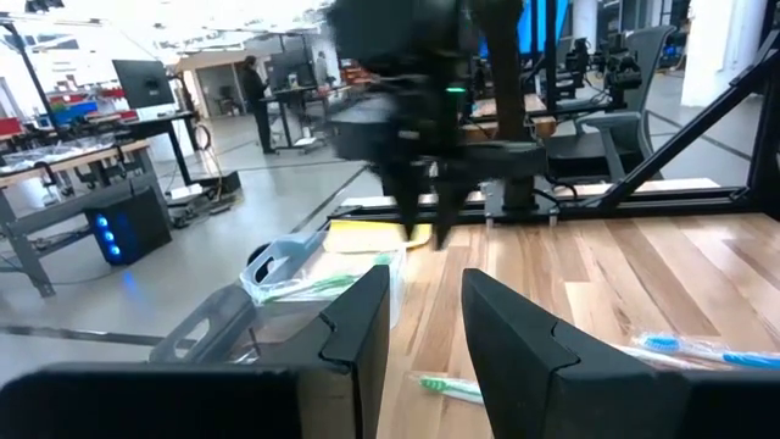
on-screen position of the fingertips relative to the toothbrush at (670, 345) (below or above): above
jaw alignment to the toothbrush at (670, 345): 27.1 cm right / 19.6 cm down
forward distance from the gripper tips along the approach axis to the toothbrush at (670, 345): 23.4 cm
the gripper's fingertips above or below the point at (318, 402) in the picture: above
